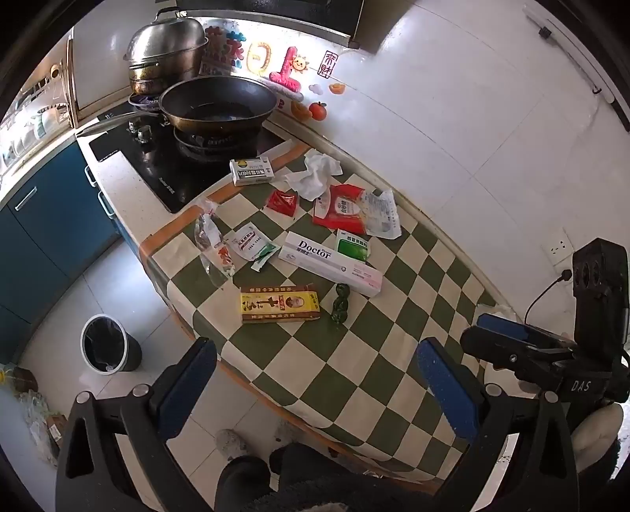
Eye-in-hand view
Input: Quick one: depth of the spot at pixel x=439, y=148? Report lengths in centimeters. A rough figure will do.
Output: around 46 cm
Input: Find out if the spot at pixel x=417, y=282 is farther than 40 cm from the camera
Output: yes
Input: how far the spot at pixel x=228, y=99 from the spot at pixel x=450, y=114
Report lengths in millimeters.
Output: around 592 mm
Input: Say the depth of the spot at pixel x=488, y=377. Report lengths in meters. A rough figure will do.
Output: around 0.42 m
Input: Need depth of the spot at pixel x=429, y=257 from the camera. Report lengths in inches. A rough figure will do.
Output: around 22 in
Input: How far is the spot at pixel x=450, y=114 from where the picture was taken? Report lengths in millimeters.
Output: around 388 mm
